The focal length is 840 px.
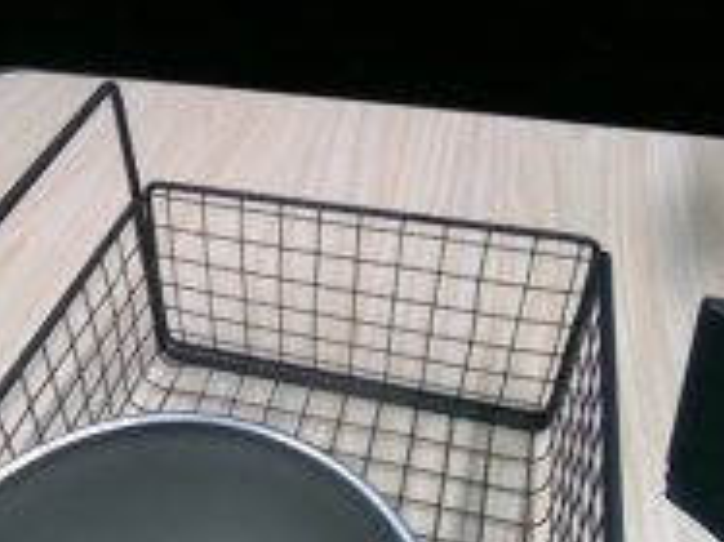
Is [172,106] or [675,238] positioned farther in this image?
[172,106]

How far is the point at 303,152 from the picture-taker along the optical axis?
44.7cm

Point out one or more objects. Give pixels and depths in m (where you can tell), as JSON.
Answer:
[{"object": "pale wooden table", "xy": [454, 160], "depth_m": 0.445}, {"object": "black wire basket", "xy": [369, 300]}]

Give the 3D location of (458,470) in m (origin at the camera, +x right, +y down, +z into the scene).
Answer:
(0.030, 0.066, 0.292)

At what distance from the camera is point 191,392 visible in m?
0.307

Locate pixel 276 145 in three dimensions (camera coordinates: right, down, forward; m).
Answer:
(-0.047, -0.068, 0.453)

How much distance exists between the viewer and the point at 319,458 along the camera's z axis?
0.469 feet

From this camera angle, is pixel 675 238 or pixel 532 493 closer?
pixel 532 493

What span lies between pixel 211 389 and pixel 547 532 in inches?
4.85

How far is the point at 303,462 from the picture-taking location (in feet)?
0.475

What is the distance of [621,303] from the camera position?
363 millimetres

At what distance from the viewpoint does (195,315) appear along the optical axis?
344 millimetres

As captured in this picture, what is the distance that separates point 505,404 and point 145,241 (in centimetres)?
14.1

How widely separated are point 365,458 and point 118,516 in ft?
0.471

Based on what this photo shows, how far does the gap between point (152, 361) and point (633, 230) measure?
221 millimetres

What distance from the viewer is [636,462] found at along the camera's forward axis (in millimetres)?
299

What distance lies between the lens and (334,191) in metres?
0.420

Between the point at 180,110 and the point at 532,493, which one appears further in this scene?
the point at 180,110
